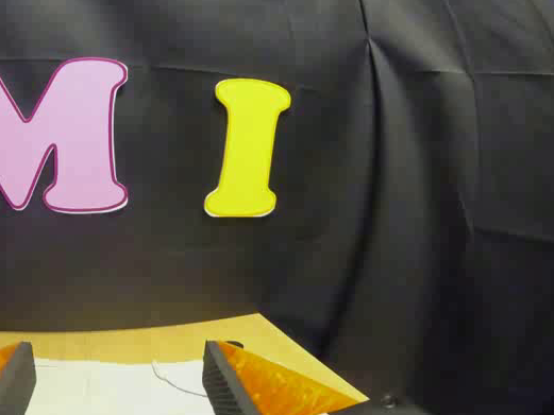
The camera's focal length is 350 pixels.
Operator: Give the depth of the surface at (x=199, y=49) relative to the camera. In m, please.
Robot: roughly 0.496 m
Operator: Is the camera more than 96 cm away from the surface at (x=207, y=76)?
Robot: no
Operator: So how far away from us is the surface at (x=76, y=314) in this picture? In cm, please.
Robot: roughly 52.6 cm
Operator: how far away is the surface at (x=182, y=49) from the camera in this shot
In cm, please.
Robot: roughly 48.1 cm
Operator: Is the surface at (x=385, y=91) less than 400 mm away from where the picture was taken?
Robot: no
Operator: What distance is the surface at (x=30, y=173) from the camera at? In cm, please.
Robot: roughly 40.9 cm
